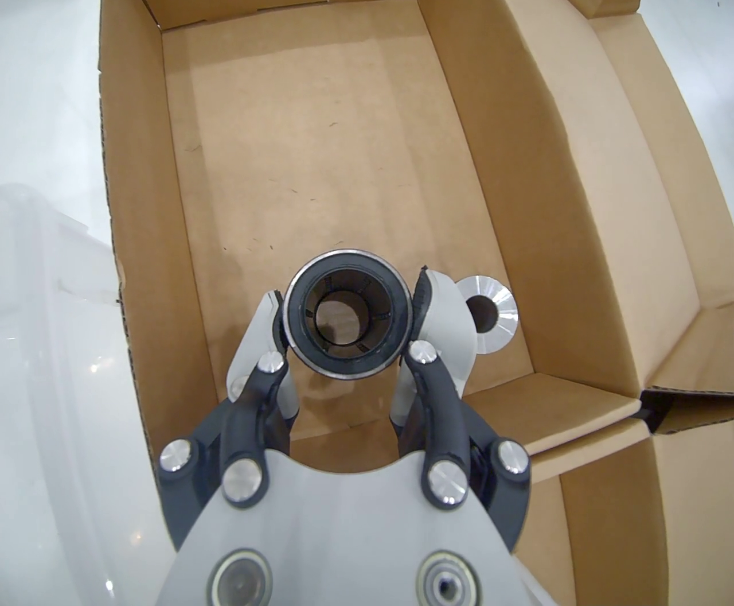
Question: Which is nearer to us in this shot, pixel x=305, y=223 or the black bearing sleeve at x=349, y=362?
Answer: The black bearing sleeve at x=349, y=362 is closer.

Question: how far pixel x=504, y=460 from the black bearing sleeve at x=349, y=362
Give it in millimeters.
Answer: Best guess: 57 millimeters.

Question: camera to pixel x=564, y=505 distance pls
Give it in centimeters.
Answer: 17.2 centimeters, roughly.

